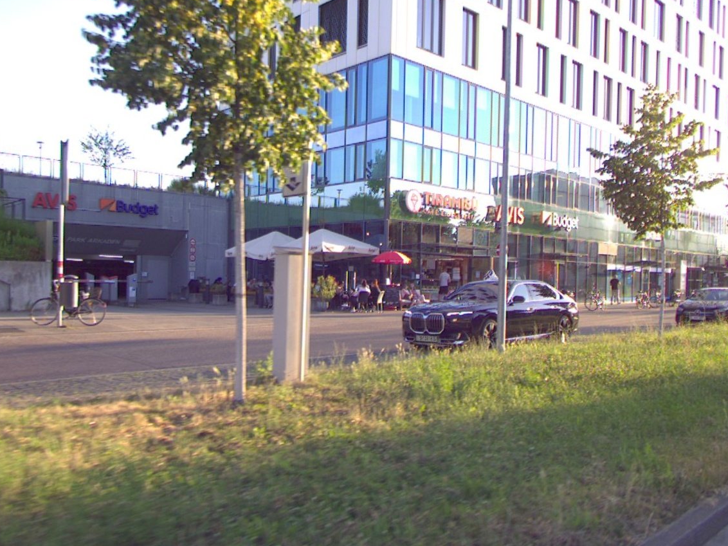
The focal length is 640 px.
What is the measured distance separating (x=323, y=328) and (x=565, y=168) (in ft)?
84.1

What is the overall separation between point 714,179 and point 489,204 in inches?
771

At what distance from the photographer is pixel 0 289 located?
19842 mm

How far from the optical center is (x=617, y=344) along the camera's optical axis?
13135mm

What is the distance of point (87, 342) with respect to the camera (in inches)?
493

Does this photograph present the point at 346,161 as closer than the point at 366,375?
No

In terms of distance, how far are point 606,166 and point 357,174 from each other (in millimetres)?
15414

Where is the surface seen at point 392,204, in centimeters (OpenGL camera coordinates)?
(119, 285, -2802)

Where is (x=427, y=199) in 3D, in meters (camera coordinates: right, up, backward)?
(2.79, 3.21, -29.29)

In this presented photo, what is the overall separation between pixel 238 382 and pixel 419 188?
875 inches

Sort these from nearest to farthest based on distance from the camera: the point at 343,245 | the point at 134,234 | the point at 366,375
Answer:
the point at 366,375 → the point at 343,245 → the point at 134,234

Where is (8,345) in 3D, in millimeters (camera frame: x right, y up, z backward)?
(-6905, -1340, -11765)

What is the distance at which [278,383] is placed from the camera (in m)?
7.67

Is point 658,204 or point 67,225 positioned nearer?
point 658,204

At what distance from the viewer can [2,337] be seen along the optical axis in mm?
12781

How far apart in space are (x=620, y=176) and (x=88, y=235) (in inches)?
1013

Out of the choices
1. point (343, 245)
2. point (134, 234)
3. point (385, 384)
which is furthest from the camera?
point (134, 234)

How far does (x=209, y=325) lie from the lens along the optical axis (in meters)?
16.9

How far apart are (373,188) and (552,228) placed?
13785 mm

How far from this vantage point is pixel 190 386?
7.44m

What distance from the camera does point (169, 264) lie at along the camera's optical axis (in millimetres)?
35877

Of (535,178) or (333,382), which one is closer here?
(333,382)

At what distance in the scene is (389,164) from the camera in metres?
27.8
